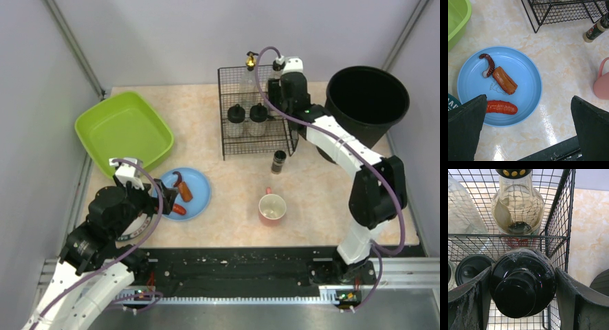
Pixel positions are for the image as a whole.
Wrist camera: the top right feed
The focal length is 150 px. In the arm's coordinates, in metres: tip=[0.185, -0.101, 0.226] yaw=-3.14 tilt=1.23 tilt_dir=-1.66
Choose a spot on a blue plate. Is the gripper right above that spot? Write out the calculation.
Blue plate: pixel (523, 77)
Where the gripper would land: (505, 118)
Error right in the image ≈ 0.043 m
Error up in the image ≈ 0.108 m
Image right, in the arm's axes = (cos(yaw), sin(yaw)) = (cos(-3.14), sin(-3.14)) = (-1.000, -0.002)
Image up, in the arm's axes = (-sin(yaw), cos(yaw)) = (0.002, -1.000)
Move = error right × image right + error up × image up = 0.043 × (-1.000, -0.002) + 0.108 × (0.002, -1.000) = (-0.043, -0.108) m
Goal = tip + move = (0.185, -0.101) + (-0.043, -0.108) = (0.142, -0.209) m
Distance to move = √((-0.043)² + (-0.108)²) = 0.116 m
Lined up (within 0.02 m)? 0.116 ≥ 0.02, so no
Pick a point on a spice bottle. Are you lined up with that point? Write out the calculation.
Spice bottle: pixel (599, 27)
Where the gripper would land: (505, 118)
Error right in the image ≈ 0.252 m
Error up in the image ≈ 0.264 m
Image right, in the arm's axes = (cos(yaw), sin(yaw)) = (cos(-3.14), sin(-3.14)) = (-1.000, -0.002)
Image up, in the arm's axes = (-sin(yaw), cos(yaw)) = (0.002, -1.000)
Move = error right × image right + error up × image up = 0.252 × (-1.000, -0.002) + 0.264 × (0.002, -1.000) = (-0.251, -0.265) m
Goal = tip + move = (0.185, -0.101) + (-0.251, -0.265) = (-0.066, -0.366) m
Distance to move = √((-0.251)² + (-0.265)²) = 0.365 m
Lined up (within 0.02 m)? 0.365 ≥ 0.02, so no
